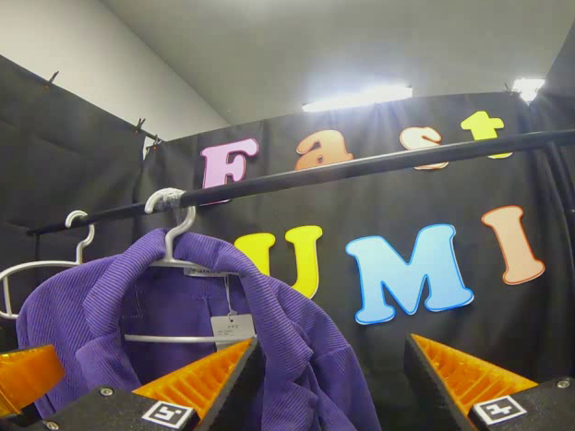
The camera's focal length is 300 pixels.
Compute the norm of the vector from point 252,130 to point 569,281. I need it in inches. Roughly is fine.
approx. 56 in
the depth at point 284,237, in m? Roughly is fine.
approx. 0.99 m
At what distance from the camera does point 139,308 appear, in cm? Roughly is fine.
approx. 28 cm
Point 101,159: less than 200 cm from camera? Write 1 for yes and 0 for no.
1
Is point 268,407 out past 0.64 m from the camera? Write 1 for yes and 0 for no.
0
